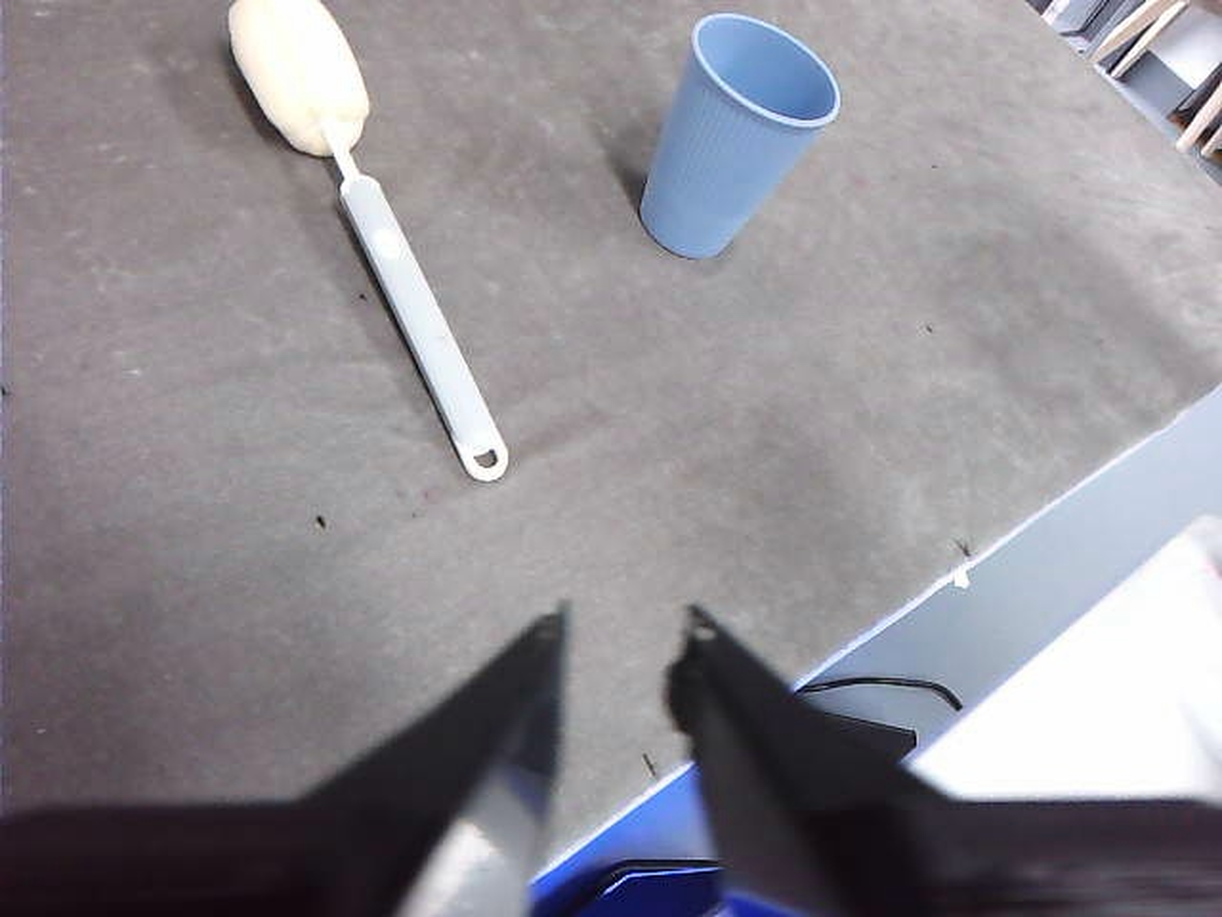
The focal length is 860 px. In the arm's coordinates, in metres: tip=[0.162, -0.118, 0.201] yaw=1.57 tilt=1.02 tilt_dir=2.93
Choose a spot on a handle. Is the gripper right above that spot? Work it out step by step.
Handle: pixel (478, 440)
Going straight down, the gripper lands at: (430, 879)
Offset right in the image ~ -0.003 m
Offset up in the image ~ 0.170 m
Image right, in the arm's axes = (cos(yaw), sin(yaw)) = (cos(1.57), sin(1.57)) = (0.001, 1.000)
Image up, in the arm's axes = (-sin(yaw), cos(yaw)) = (-1.000, 0.001)
Move = offset right * image right + offset up * image up = -0.003 * (0.001, 1.000) + 0.170 * (-1.000, 0.001) = (-0.170, -0.003) m
New position = tip + move = (0.162, -0.118) + (-0.170, -0.003) = (-0.008, -0.121) m
Distance to move = sqrt((-0.170)**2 + (-0.003)**2) = 0.170 m
Lined up (within 0.02 m)? 0.170 >= 0.02, so no
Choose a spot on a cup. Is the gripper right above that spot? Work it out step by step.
Cup: pixel (732, 153)
Going straight down, the gripper lands at: (430, 879)
Offset right in the image ~ 0.097 m
Offset up in the image ~ 0.323 m
Image right, in the arm's axes = (cos(yaw), sin(yaw)) = (cos(1.57), sin(1.57)) = (0.001, 1.000)
Image up, in the arm's axes = (-sin(yaw), cos(yaw)) = (-1.000, 0.001)
Move = offset right * image right + offset up * image up = 0.097 * (0.001, 1.000) + 0.323 * (-1.000, 0.001) = (-0.323, 0.097) m
New position = tip + move = (0.162, -0.118) + (-0.323, 0.097) = (-0.161, -0.021) m
Distance to move = sqrt((-0.323)**2 + 0.097**2) = 0.337 m
Lined up (within 0.02 m)? 0.337 >= 0.02, so no
